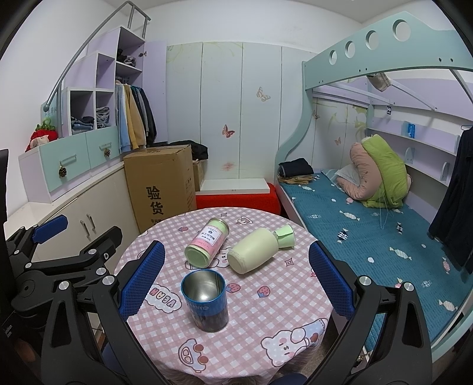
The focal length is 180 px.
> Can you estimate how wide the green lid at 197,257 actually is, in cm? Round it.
7
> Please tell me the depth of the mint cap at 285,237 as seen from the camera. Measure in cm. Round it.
46
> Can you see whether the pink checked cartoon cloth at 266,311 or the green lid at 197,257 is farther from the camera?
green lid
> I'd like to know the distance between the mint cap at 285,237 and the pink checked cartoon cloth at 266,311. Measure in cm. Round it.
20
